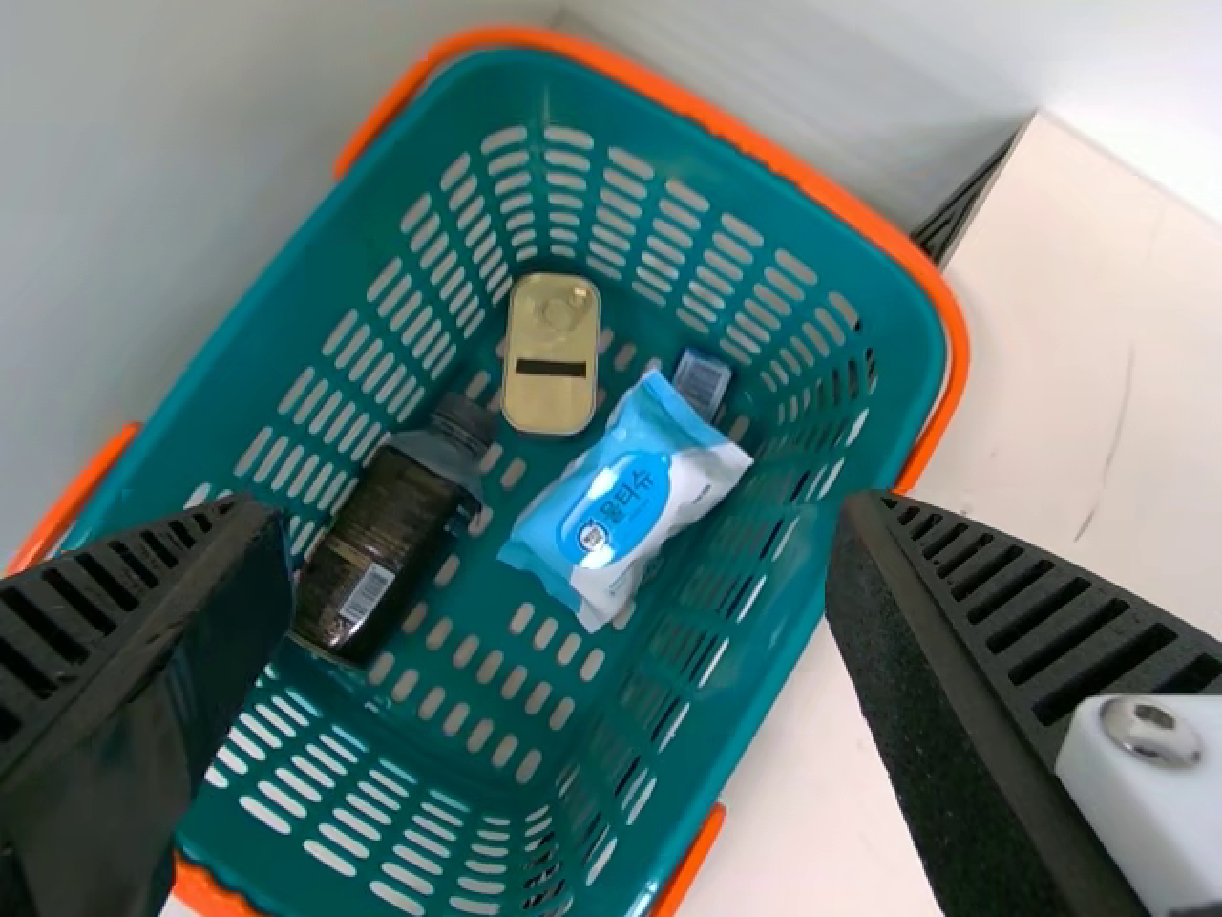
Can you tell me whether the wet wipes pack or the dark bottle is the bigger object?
The dark bottle.
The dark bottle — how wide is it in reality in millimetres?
58 mm.
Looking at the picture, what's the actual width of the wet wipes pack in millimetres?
68 mm.
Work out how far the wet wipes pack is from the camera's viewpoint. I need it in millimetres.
424 mm.
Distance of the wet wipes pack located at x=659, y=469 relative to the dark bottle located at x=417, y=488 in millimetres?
136 mm.
